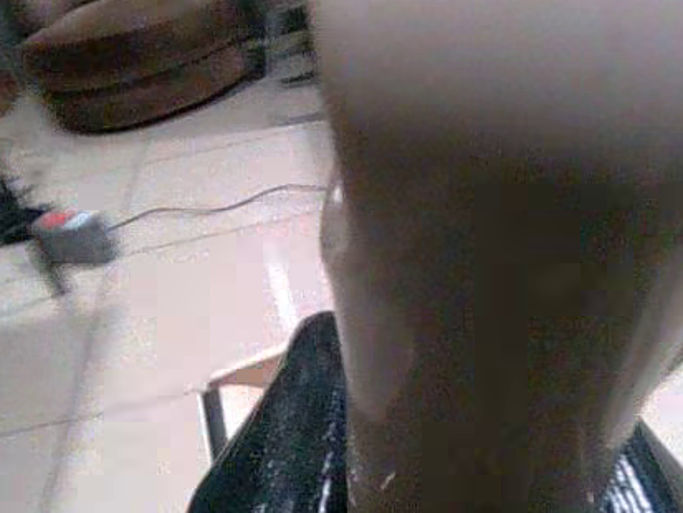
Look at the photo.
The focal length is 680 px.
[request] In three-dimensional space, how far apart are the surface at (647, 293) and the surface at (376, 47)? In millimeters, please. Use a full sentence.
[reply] Between the surface at (647, 293) and the surface at (376, 47), the distance is 32mm.
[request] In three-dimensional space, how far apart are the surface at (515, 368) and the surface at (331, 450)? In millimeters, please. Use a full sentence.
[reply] Between the surface at (515, 368) and the surface at (331, 450), the distance is 19mm.
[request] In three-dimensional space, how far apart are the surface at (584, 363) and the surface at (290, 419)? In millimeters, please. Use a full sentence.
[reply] Between the surface at (584, 363) and the surface at (290, 419), the distance is 28mm.
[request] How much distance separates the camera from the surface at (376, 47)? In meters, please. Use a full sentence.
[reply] Relative to the camera, the surface at (376, 47) sits at a depth of 0.057m.
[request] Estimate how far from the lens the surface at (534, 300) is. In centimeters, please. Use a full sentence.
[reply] The distance from the camera to the surface at (534, 300) is 5.7cm.
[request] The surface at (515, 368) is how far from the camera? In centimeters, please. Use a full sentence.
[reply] The surface at (515, 368) is at a depth of 6.0cm.
